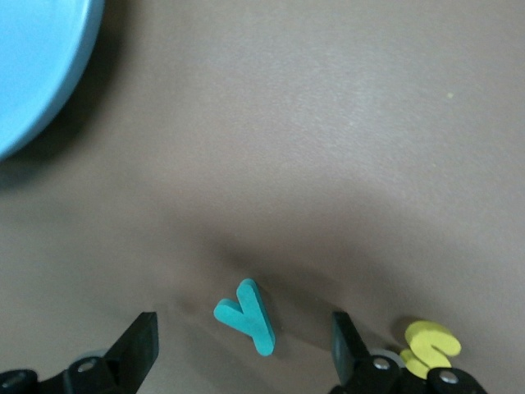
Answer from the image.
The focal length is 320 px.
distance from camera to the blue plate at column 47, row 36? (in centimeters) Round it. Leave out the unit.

14

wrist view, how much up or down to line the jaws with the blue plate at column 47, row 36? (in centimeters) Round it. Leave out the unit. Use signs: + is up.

+14

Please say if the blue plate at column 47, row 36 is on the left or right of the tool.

left

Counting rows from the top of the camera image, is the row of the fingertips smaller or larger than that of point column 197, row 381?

smaller

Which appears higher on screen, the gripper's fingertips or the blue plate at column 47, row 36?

the blue plate at column 47, row 36

